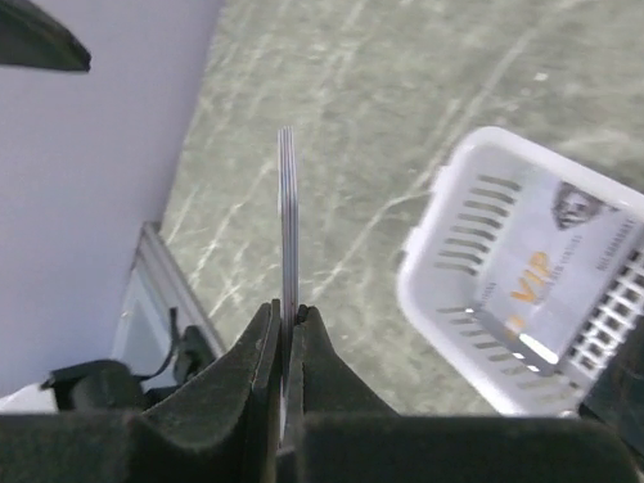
Input: Estimate the camera's range to the spot at (193, 167).
[a] 39 inches [b] 24 inches [c] 63 inches [d] 101 inches
Output: [b]
Input: What depth does the camera see the spot at (514, 105) at?
[a] 53 inches [b] 12 inches [c] 25 inches
Output: [b]
Input: How far off is the spot at (365, 220) from whoever took this picture?
[a] 63 inches [b] 15 inches [c] 31 inches [d] 7 inches
Output: [b]
Input: Need to know if the spot at (52, 50) is further from the camera than the spot at (433, 132).
[a] No [b] Yes
Output: [a]
Input: Find the depth of the spot at (252, 114).
[a] 3 inches [b] 11 inches [c] 20 inches [d] 5 inches
Output: [c]
Input: Find the distance between the spot at (575, 387) and the camera.
[a] 5 inches [b] 7 inches [c] 10 inches
Output: [c]
Input: What's the 3D distance the spot at (514, 105) to the spot at (52, 50)?
[a] 9 inches [b] 5 inches
Output: [a]
